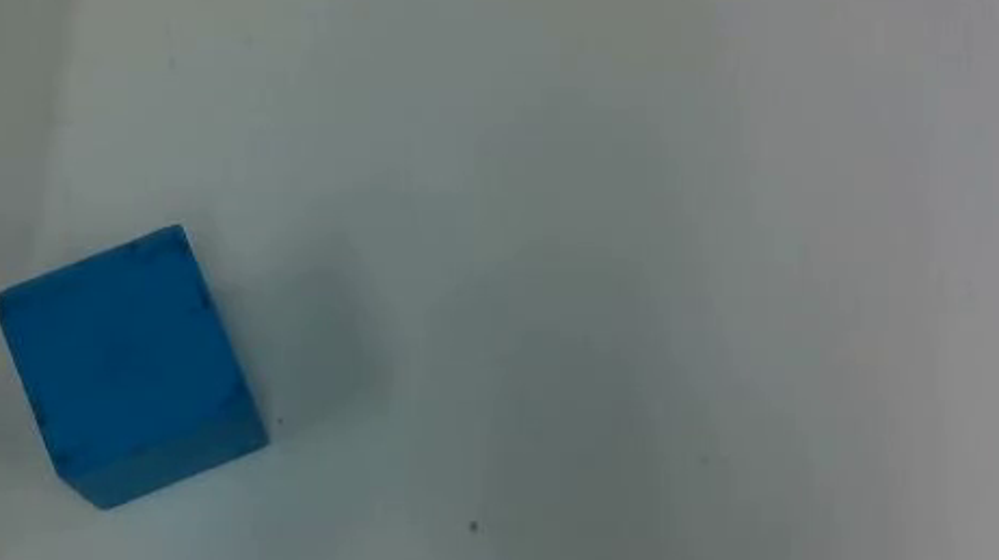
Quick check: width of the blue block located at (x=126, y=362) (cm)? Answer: about 5.0 centimeters
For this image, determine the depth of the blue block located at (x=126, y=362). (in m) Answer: about 0.312 meters
